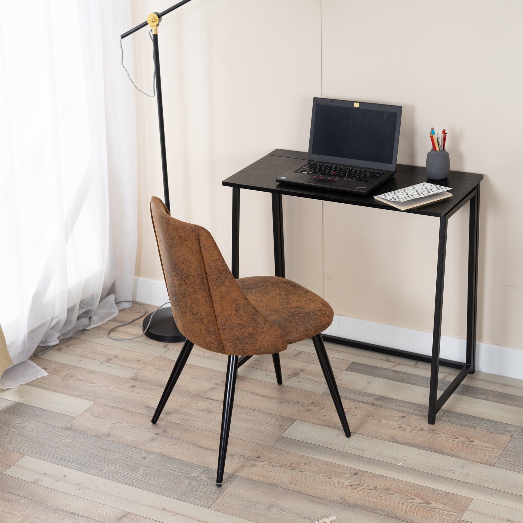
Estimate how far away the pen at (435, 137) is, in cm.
226.0
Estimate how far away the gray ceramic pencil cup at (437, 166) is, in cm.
223.4
